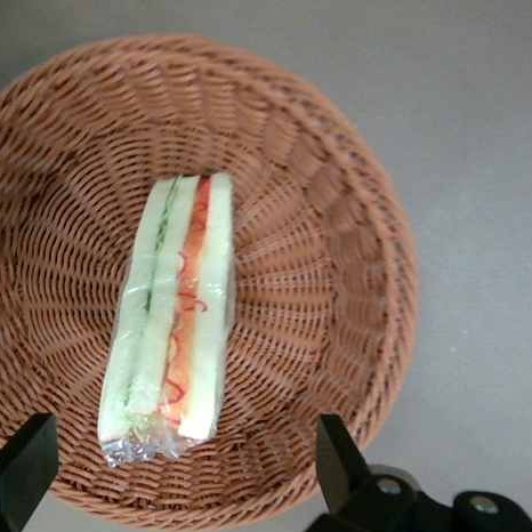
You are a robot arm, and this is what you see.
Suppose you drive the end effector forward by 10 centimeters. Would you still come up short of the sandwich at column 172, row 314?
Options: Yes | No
No
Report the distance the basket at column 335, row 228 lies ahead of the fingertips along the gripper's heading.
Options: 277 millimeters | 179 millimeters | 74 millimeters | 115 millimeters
115 millimeters
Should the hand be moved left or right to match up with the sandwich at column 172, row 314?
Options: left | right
left
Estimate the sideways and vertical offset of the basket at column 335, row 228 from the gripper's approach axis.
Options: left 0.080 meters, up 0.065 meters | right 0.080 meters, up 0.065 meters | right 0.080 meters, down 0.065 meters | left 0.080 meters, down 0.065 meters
right 0.080 meters, up 0.065 meters
